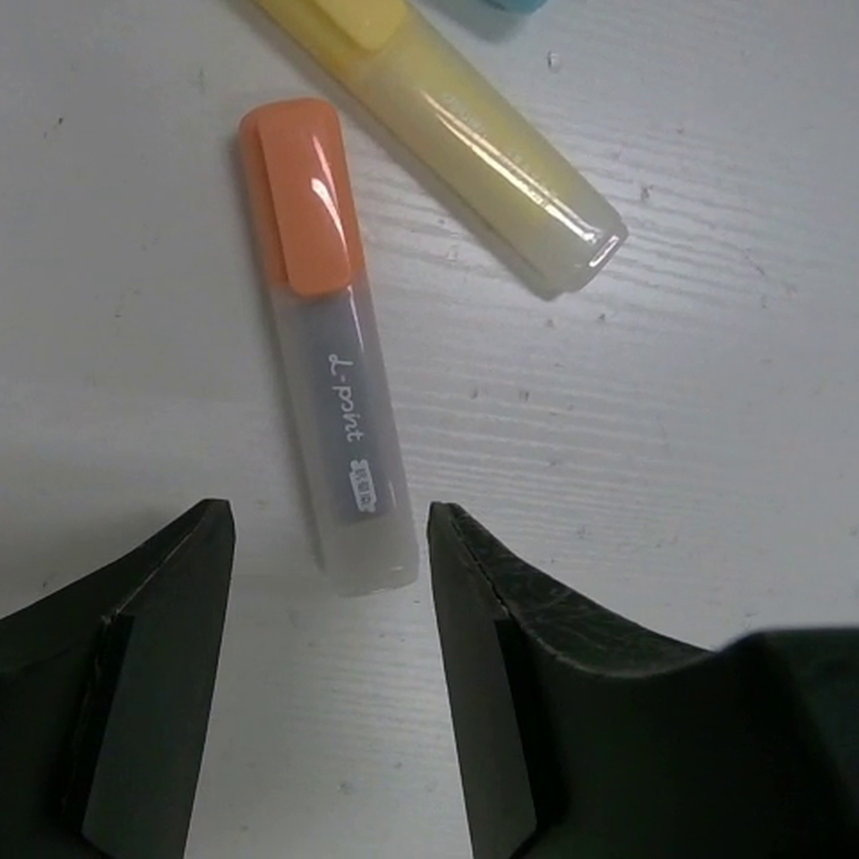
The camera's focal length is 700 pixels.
Is the yellow highlighter at column 476, row 145 positioned to the left or right of the gripper in this frame? Reply in plain English.
From what I can see, right.

Quick check: fingertips to the orange-capped highlighter at column 330, row 342, along the approach axis, how far? Reply in plain English.
Approximately 4.2 centimetres.

Robot, how far forward along the tool axis is the yellow highlighter at column 476, row 145 from your fingertips? Reply in plain English.
The yellow highlighter at column 476, row 145 is 7.7 centimetres ahead.

